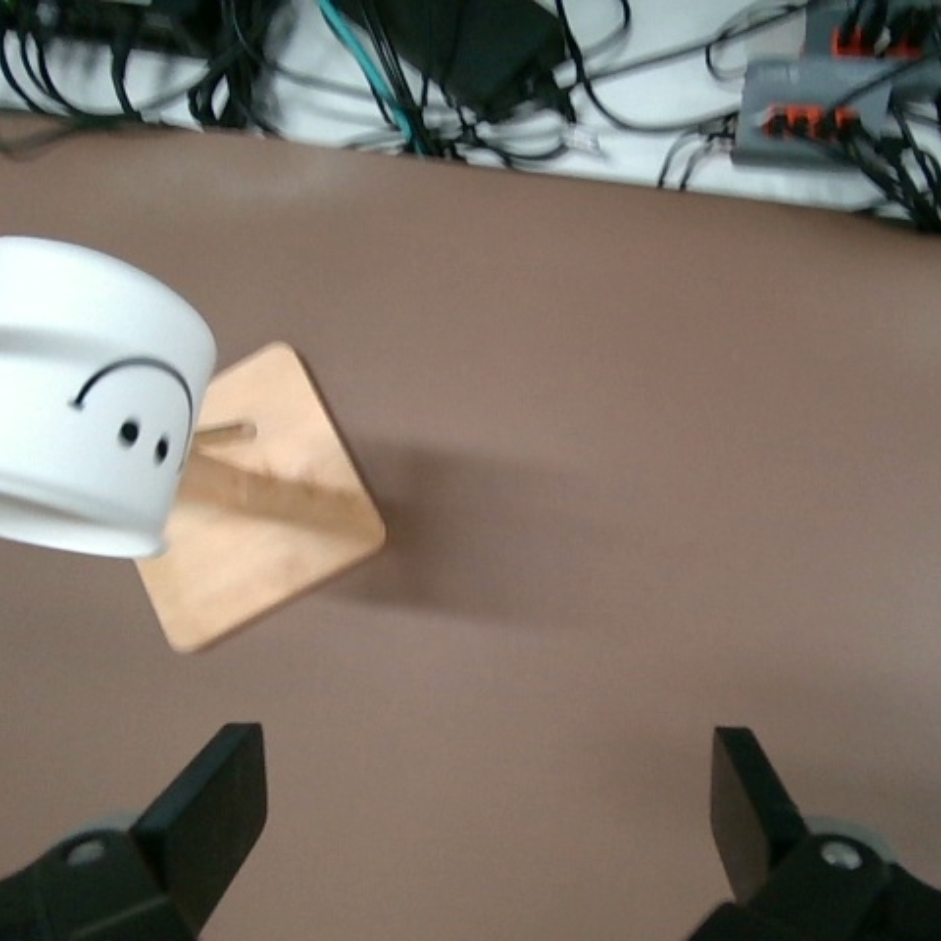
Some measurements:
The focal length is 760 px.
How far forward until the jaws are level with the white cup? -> ~6.3 centimeters
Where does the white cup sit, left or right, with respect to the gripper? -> Left
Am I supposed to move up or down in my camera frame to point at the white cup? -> Up
